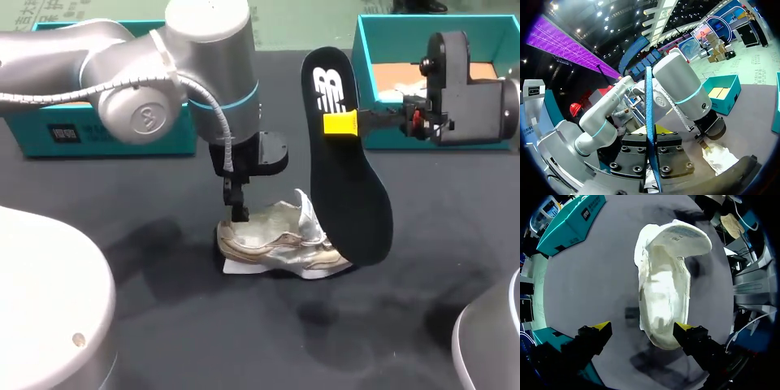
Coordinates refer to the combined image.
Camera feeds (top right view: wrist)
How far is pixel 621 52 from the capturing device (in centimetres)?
739.4

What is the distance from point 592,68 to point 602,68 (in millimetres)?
1049

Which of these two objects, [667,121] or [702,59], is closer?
[667,121]

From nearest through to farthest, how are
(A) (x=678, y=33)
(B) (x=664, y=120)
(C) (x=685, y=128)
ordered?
(C) (x=685, y=128)
(B) (x=664, y=120)
(A) (x=678, y=33)

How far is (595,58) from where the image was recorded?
561.3 centimetres

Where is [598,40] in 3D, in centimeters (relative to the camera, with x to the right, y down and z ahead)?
(-385.3, -384.5, 447.1)

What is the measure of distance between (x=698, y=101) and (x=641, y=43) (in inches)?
326.78

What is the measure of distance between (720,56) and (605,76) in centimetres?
901.3

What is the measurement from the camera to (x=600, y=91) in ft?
15.784

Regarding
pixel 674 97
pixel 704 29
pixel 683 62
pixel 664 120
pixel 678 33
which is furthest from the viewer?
pixel 678 33

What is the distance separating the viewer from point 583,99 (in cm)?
549.5

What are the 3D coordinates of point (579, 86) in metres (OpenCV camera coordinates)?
(-6.377, -0.597, 5.549)

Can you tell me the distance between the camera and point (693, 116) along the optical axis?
0.705 ft

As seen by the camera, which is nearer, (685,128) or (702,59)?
(685,128)

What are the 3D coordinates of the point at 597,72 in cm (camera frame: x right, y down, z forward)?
(-540.4, -211.2, 707.3)

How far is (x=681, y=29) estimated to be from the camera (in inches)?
267.68

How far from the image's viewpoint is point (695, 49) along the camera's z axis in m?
6.696

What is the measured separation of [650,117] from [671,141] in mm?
35

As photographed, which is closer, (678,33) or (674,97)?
(674,97)

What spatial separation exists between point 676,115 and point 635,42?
8091mm

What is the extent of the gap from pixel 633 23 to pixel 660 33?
10.431 ft

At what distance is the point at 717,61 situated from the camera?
10.772 ft

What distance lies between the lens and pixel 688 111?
8.57 inches
